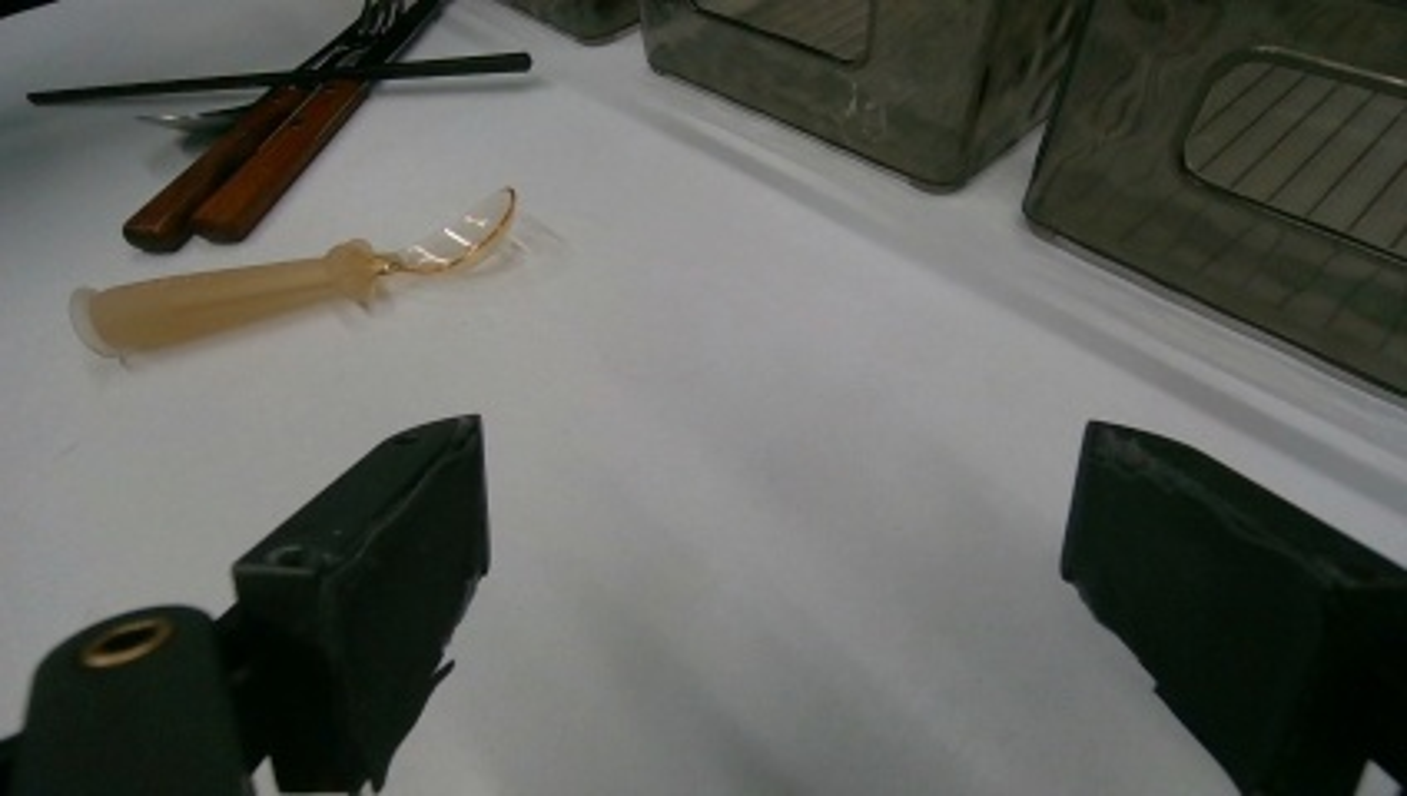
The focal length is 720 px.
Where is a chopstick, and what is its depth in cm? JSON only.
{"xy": [509, 61], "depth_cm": 29.7}
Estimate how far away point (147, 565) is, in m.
0.166
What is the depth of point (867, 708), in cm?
13.1
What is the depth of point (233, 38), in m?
0.365
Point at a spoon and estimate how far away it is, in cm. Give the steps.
Position in the image: (144, 316)
Edges: (77, 330), (506, 230)
Size in pixels = √((506 - 77)² + (330 - 230)²) = 441 px
Actual size ≈ 12.3 cm
Depth = focal length · actual size / size in pixels = 720 · 12.3 / 441 = 20.1 cm
